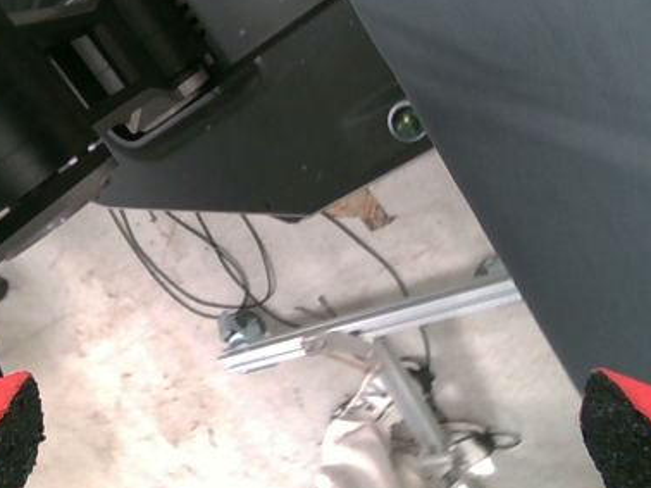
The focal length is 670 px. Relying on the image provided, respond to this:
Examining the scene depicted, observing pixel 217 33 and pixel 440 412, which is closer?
pixel 217 33

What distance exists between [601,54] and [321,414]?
1487mm

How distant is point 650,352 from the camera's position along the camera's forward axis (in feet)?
0.73

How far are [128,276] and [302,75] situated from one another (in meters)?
0.84

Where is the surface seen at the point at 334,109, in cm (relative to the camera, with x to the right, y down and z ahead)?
(1.0, -17.7, 87.9)

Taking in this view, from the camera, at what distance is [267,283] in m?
1.42

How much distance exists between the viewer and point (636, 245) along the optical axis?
0.21m

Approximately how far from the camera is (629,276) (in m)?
0.21

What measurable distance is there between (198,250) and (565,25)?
4.252 feet

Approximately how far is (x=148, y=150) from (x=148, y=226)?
0.55 meters

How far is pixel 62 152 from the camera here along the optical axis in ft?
1.42

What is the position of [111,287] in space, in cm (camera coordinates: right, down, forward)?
(-51.7, 10.3, 155.6)

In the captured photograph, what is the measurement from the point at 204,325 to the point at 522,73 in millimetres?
1415

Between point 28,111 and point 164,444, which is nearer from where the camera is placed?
point 28,111

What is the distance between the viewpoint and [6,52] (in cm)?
41.8

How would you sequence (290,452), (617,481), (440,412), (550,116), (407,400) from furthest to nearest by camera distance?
1. (290,452)
2. (440,412)
3. (407,400)
4. (550,116)
5. (617,481)

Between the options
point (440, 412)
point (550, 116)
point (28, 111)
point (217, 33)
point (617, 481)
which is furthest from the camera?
point (440, 412)

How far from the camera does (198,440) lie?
1.77 metres

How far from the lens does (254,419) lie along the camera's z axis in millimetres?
1672

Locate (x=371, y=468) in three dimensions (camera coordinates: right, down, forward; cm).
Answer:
(8.6, 43.9, 132.2)

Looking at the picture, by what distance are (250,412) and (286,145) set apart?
949 millimetres

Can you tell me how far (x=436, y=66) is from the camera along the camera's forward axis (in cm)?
19.4

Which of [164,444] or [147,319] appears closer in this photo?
[147,319]
